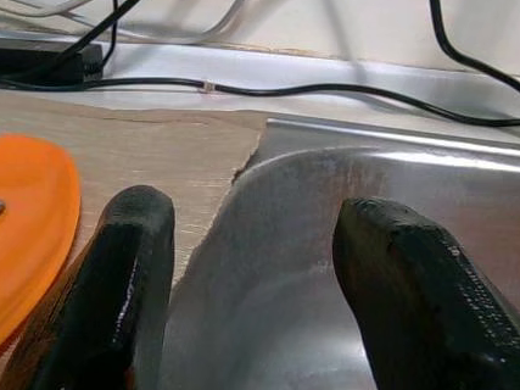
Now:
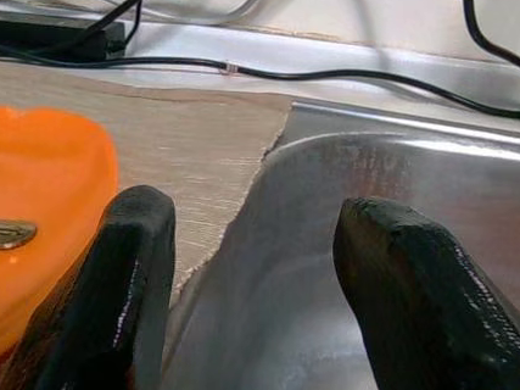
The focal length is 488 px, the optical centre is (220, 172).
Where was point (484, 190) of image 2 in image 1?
[462, 200]
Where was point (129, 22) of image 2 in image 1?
[106, 44]
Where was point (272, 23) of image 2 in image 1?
[248, 40]
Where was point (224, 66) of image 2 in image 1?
[202, 84]
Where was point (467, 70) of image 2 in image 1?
[440, 80]
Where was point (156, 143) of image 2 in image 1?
[127, 166]
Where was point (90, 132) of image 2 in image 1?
[58, 158]
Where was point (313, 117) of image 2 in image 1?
[289, 133]
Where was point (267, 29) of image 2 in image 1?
[243, 47]
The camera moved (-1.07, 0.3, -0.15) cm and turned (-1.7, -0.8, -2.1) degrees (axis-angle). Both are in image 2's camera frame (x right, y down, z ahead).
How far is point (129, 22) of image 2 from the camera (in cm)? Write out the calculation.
In image 1: (106, 44)
Lens distortion: small
Without the rotation = (106, 44) rotated by (1.7, 0.8, 2.1) degrees = (117, 25)
Disparity in x = 117 − 129 = -12 px
Pixels from centre = 117 − 220 = -103 px
Depth = (focal length × move right − pixels from centre × move ahead) / disparity = (488 × (-1.07) − (-103) × (-0.15)) / (-12) = (-522.16 − 15.45) / (-12) = -537.61 / (-12) = 44.8 cm
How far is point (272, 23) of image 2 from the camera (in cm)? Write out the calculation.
In image 1: (248, 40)
Lens distortion: small
Without the rotation = (248, 40) rotated by (1.7, 0.8, 2.1) degrees = (260, 25)
Disparity in x = 260 − 272 = -12 px
Pixels from centre = 260 − 220 = 40 px
Depth = (focal length × move right − pixels from centre × move ahead) / disparity = (488 × (-1.07) − 40 × (-0.15)) / (-12) = (-522.16 − (-6)) / (-12) = -516.16 / (-12) = 43.0 cm
